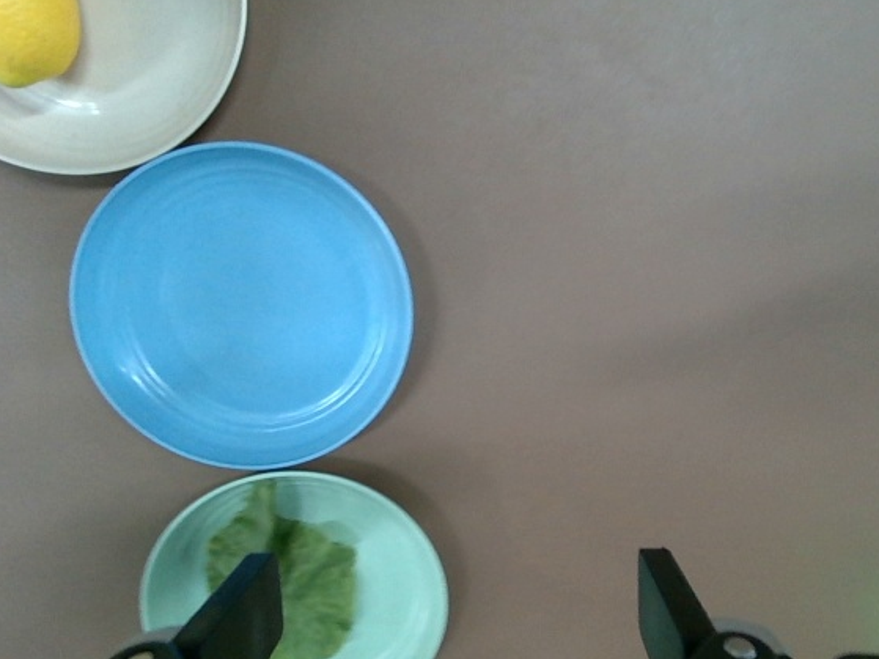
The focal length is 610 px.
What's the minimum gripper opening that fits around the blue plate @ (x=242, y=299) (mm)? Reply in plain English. About 196 millimetres across.
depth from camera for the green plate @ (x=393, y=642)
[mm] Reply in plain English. Somewhere near 429 millimetres.
